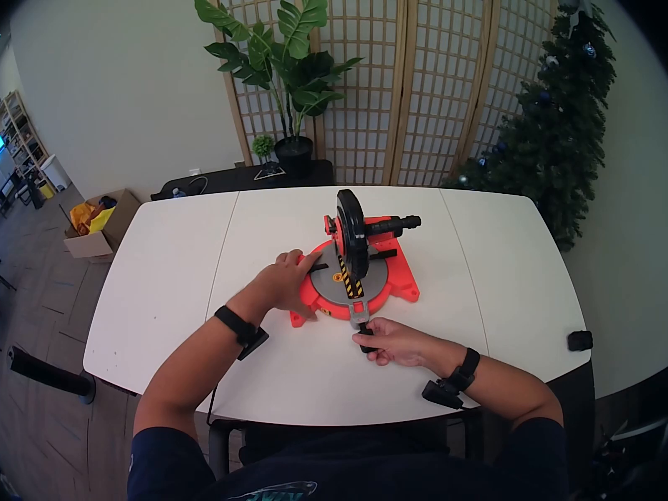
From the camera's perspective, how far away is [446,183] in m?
1.25

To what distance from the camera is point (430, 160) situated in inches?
50.59

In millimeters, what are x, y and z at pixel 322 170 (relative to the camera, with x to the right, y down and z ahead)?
(-57, -414, 1275)

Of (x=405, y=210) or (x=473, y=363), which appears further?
(x=405, y=210)

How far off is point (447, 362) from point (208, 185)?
1.28m

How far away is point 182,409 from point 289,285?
261 millimetres

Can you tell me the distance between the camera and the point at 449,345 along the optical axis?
340 millimetres

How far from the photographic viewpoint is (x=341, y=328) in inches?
19.24

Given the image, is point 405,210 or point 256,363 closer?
point 256,363

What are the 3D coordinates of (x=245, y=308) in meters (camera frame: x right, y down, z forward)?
(-0.128, 0.085, 0.351)

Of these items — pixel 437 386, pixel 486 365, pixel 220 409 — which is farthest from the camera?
pixel 220 409

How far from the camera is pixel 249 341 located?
361mm

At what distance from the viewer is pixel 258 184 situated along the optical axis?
3.852ft

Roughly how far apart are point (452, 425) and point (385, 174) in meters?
1.23

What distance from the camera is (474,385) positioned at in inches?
11.87

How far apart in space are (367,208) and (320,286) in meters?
0.31

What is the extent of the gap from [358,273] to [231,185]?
1.00 metres

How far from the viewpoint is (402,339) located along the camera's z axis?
1.218 ft

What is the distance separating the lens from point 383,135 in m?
1.19

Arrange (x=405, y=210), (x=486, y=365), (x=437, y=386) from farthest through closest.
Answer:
(x=405, y=210)
(x=437, y=386)
(x=486, y=365)

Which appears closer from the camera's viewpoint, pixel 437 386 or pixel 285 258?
pixel 437 386

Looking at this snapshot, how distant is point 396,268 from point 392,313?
93mm

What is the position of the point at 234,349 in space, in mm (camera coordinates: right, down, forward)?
(-145, 146, 338)
